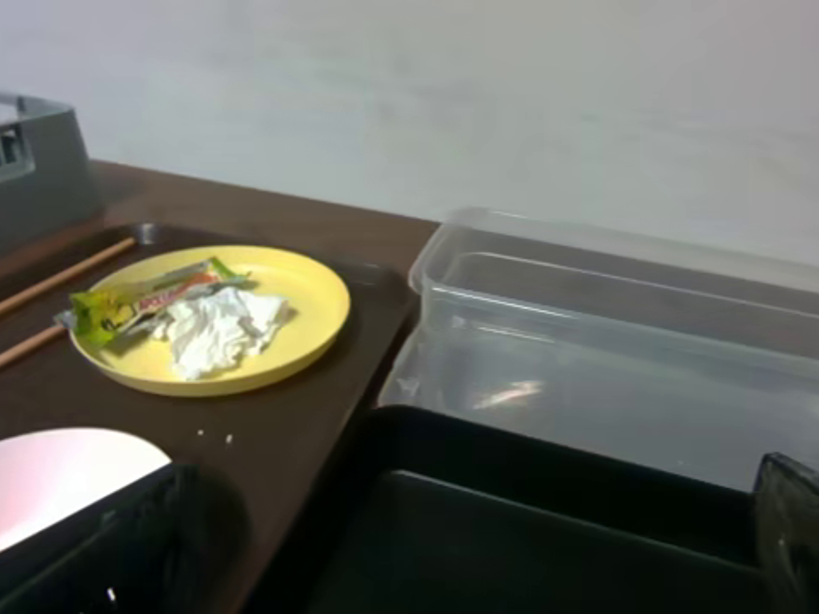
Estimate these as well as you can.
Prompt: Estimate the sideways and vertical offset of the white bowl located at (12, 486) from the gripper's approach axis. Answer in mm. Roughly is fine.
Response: The gripper should go 213 mm left and 112 mm down.

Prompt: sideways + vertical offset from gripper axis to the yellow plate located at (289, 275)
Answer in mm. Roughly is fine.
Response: Go 151 mm left and 98 mm down.

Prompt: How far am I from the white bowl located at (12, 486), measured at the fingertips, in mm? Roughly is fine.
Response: The white bowl is 270 mm away.

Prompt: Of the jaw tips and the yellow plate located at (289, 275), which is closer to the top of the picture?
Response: The yellow plate located at (289, 275) is nearer the top of the picture than the jaw tips.

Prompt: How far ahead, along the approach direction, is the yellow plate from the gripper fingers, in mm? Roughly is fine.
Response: Close to 357 mm.

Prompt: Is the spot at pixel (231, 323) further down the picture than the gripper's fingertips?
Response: No.

